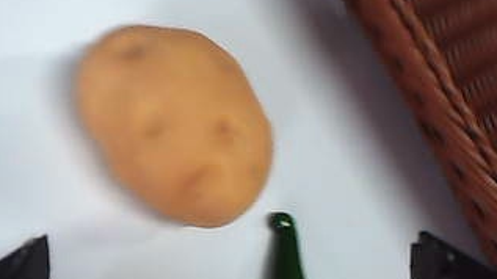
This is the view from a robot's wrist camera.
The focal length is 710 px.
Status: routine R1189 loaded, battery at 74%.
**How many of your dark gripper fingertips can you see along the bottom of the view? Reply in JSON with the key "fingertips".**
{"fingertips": 2}

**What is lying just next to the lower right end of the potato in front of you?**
A thin, dark green object

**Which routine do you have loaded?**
R1189

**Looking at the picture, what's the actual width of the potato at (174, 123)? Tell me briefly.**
I'd estimate 6.9 centimeters.

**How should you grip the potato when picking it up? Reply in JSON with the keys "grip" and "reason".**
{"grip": "close on opposite sides across its narrower width, firmly but gently", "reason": "it is rounded and could roll or slip, and its skin can bruise"}

